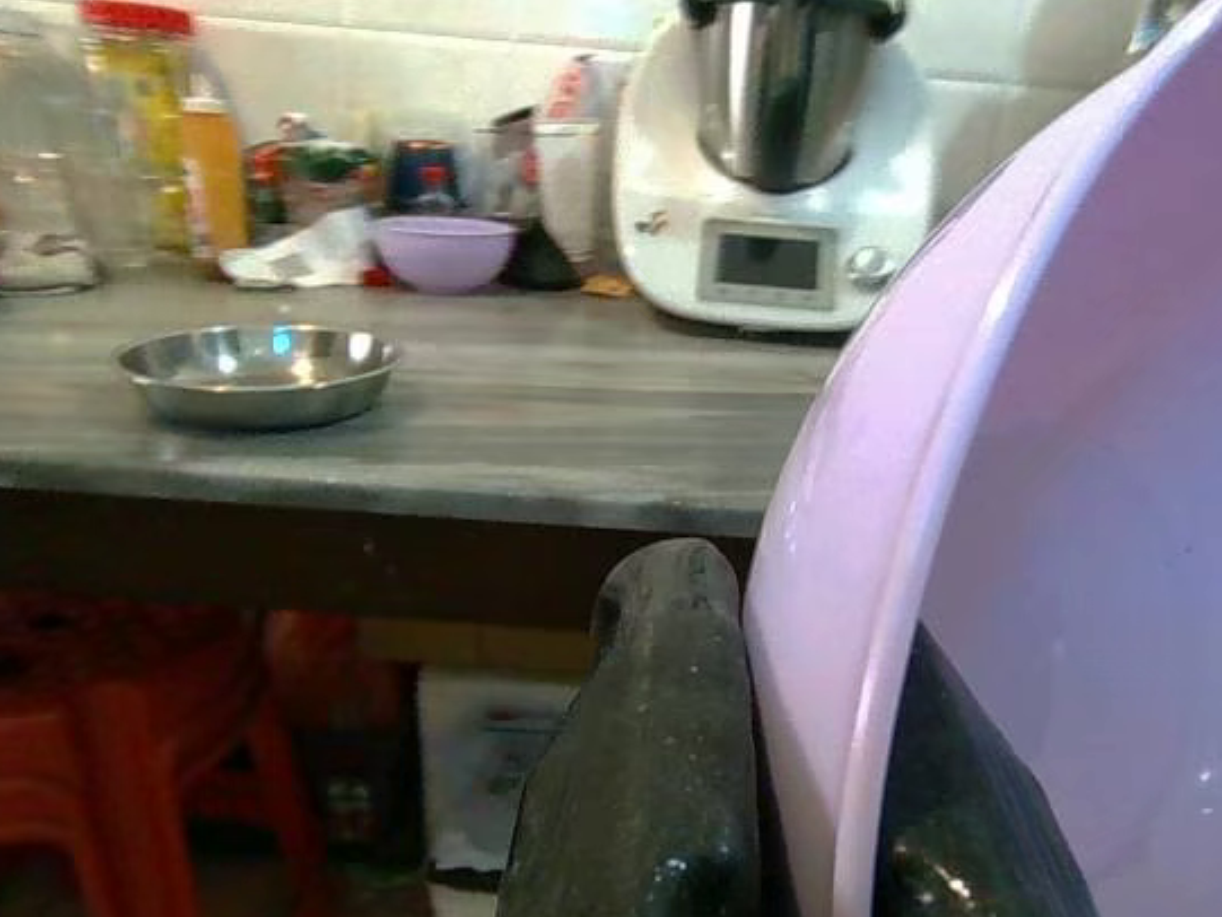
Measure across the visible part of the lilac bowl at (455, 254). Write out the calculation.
Actual size ≈ 12.6 cm
Edge pixels: (380, 254), (509, 254)
Apparent size = 509 - 380 = 129 px
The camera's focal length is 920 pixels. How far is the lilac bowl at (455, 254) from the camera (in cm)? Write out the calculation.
Distance from the camera = focal length · actual size / apparent size = 920 · 12.6 / 129 = 89.9 cm
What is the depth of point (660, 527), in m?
0.459
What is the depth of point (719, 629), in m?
0.075
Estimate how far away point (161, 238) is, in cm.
101.3
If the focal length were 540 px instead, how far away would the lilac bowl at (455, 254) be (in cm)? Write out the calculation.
Distance from the camera = focal length · actual size / apparent size = 540 · 12.6 / 129 = 52.7 cm
